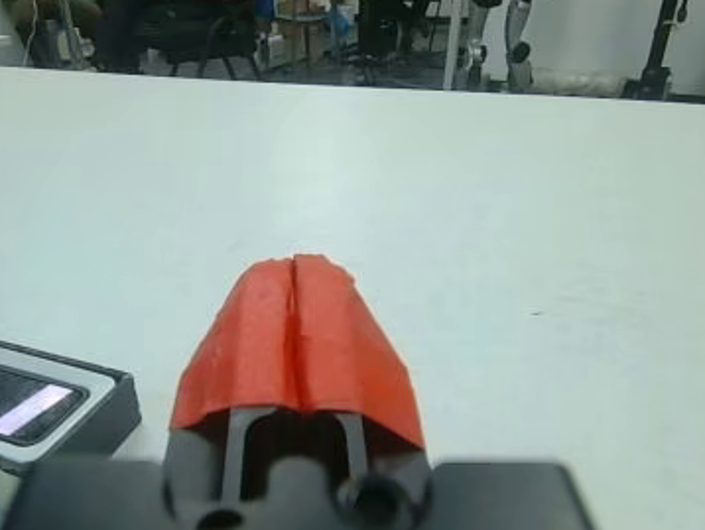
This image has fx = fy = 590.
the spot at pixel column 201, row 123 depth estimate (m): 0.55
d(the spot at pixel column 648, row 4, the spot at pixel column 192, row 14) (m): 1.86
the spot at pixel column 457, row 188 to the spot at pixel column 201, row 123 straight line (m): 0.27
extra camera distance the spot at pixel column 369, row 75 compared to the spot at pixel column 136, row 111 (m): 2.51
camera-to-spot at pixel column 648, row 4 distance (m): 2.61
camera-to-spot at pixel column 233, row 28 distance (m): 2.57
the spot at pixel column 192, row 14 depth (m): 2.53
